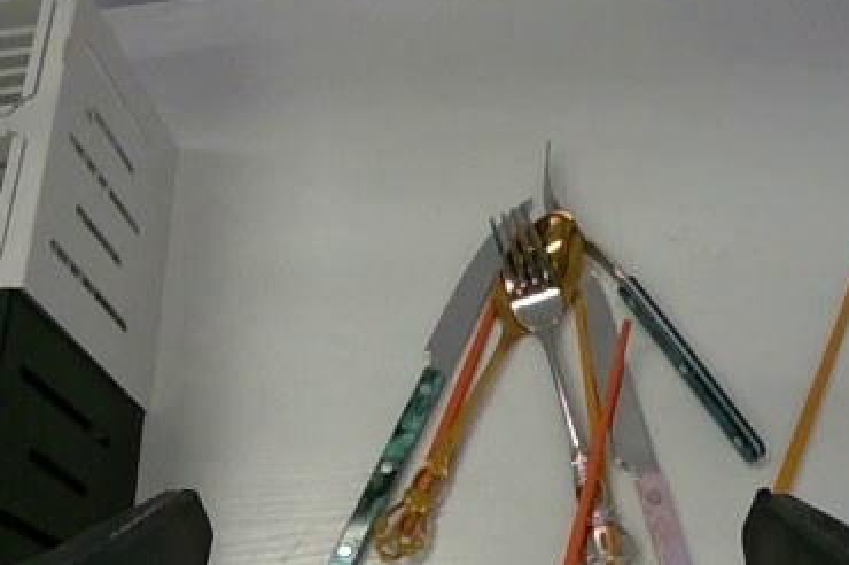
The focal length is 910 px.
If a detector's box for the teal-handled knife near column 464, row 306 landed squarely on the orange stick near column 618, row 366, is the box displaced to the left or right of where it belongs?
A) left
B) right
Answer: B
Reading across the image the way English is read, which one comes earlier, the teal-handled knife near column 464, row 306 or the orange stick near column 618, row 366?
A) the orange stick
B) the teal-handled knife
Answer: B
